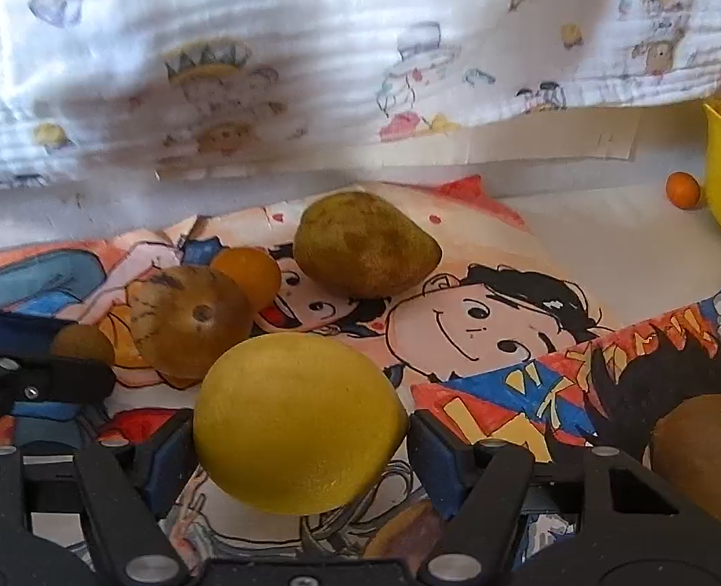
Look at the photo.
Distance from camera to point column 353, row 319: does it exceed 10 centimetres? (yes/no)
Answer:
yes
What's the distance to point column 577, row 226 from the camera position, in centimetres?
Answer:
about 34.7 centimetres
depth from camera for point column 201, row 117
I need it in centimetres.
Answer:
about 21.8 centimetres
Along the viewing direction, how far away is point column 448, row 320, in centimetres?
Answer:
about 25.8 centimetres
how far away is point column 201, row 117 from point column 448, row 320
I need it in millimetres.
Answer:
about 155 millimetres
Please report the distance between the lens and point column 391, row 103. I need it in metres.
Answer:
about 0.260 metres
